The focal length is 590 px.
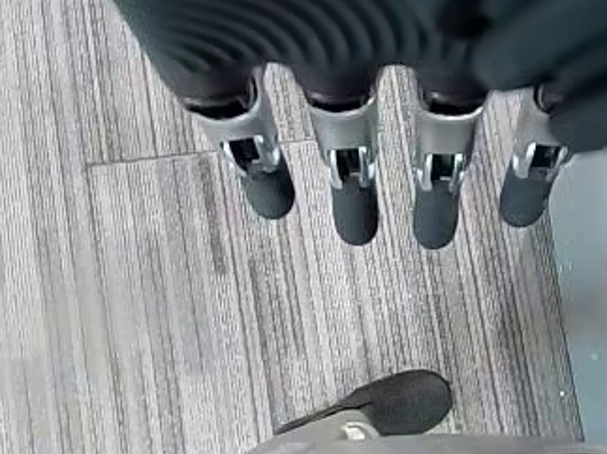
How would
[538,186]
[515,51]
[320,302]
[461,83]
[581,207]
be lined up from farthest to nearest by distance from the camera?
1. [320,302]
2. [581,207]
3. [538,186]
4. [461,83]
5. [515,51]

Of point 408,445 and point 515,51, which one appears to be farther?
point 408,445

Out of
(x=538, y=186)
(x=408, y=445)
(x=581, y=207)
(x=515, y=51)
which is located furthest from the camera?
(x=581, y=207)

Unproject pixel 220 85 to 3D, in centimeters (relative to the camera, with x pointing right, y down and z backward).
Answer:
(-1.4, -2.5, -11.4)

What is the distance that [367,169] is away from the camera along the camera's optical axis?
161 mm

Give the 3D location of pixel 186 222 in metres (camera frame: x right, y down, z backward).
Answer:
(-0.110, -0.002, -0.606)

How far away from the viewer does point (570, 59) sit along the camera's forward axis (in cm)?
6.8

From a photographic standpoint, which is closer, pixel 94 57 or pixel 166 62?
pixel 166 62

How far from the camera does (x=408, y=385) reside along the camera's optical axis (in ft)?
1.73

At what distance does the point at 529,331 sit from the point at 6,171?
533 mm

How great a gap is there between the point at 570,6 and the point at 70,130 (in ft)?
2.10

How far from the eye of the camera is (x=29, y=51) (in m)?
0.67

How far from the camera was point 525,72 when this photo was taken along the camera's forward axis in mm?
75

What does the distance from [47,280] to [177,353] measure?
14.3 centimetres

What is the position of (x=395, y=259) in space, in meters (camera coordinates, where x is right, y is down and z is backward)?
(0.091, 0.032, -0.571)

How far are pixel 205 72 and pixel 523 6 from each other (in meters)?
0.06

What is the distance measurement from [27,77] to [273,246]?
11.75 inches

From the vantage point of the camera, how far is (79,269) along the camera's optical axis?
0.61 m

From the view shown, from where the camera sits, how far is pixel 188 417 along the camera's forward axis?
1.847 ft

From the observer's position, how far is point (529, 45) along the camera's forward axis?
0.07 meters

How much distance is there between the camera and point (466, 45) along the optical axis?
0.08 metres

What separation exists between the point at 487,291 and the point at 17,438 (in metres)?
0.46

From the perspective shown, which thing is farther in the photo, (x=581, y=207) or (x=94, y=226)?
(x=94, y=226)
